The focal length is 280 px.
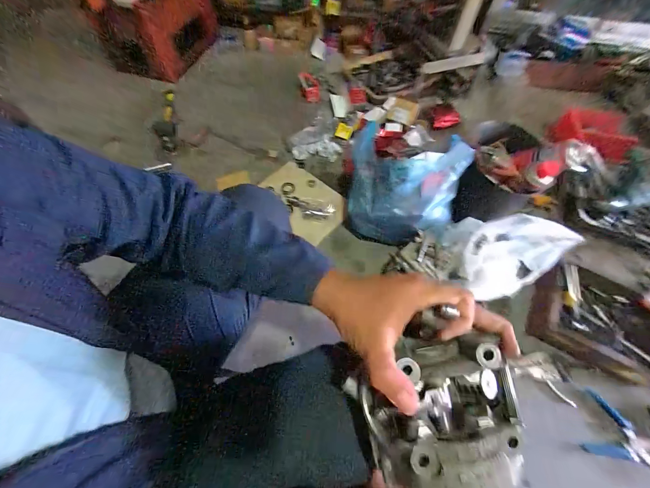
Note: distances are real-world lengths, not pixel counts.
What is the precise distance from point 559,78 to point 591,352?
1.225 meters

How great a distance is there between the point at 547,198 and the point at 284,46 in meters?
1.394

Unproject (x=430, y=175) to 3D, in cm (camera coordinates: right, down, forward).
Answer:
(25.4, -16.6, 67.5)

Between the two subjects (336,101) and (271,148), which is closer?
(271,148)

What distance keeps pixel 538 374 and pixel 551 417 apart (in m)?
0.132

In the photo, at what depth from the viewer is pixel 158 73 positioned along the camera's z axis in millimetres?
855

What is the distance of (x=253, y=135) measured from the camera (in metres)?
1.068

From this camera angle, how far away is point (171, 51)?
0.752 metres

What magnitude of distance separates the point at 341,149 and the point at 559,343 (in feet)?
2.838

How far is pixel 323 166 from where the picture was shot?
1.028m

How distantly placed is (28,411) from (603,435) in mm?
963

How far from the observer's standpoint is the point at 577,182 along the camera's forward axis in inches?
34.77

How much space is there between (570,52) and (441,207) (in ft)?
3.561

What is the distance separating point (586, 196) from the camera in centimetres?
88.2

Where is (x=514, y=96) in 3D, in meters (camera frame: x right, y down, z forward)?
(0.891, -0.696, 1.317)

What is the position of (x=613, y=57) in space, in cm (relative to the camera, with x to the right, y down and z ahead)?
(125.7, -81.1, 121.8)

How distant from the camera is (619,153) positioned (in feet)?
3.068

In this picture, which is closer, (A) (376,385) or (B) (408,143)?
(A) (376,385)

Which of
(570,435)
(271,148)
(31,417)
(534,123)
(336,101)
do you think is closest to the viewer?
(31,417)

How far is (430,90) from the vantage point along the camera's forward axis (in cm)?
124.2

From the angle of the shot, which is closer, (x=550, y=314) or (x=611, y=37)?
(x=550, y=314)

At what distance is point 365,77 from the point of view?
1.262 m

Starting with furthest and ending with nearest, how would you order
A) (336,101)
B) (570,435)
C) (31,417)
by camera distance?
1. (336,101)
2. (570,435)
3. (31,417)
